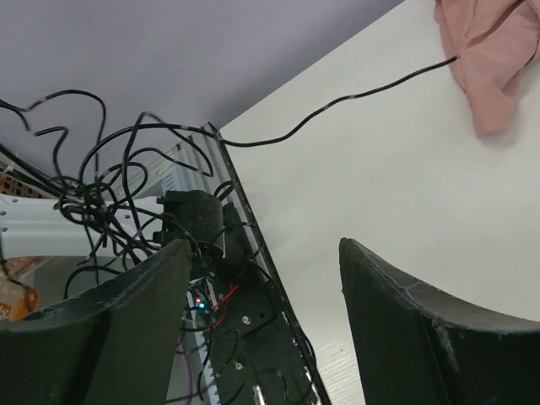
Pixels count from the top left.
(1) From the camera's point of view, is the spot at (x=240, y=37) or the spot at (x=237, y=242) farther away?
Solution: The spot at (x=240, y=37).
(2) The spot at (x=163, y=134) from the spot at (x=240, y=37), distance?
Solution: 22.9 cm.
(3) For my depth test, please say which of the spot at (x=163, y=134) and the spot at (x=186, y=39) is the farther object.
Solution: The spot at (x=163, y=134).
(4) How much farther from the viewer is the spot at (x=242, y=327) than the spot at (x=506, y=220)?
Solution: 7.1 cm.
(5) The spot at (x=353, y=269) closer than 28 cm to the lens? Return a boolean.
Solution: True
